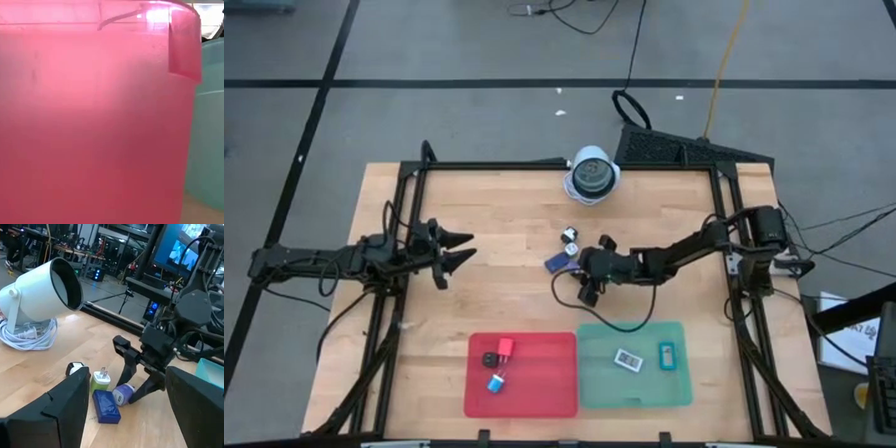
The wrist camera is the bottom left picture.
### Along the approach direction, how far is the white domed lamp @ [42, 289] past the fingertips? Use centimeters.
approximately 27.7 centimeters

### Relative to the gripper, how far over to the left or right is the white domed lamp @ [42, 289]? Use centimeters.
13.1 centimeters left

